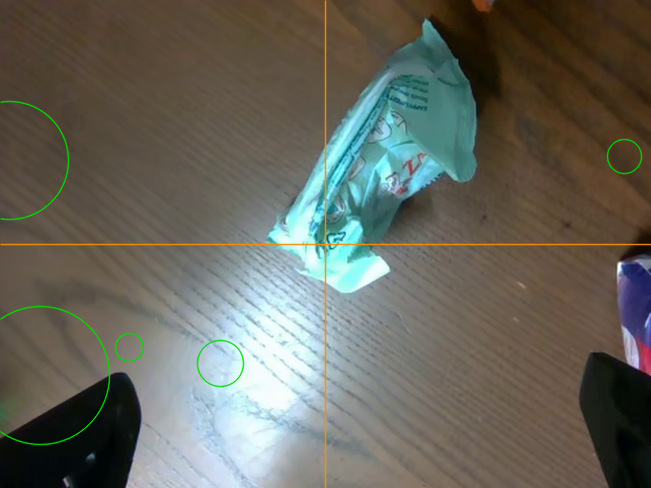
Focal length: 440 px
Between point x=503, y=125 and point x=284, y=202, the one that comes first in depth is point x=503, y=125.
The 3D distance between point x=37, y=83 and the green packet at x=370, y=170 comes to 196 millimeters.
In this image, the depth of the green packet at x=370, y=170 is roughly 183 millimeters.
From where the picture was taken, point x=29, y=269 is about 274 millimeters away.
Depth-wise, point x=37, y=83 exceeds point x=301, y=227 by 69 millimeters.
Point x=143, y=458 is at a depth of 287 millimeters.
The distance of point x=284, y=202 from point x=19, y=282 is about 179 millimeters.
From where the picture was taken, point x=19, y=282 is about 278 millimeters away.
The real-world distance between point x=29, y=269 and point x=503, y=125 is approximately 281 millimeters.
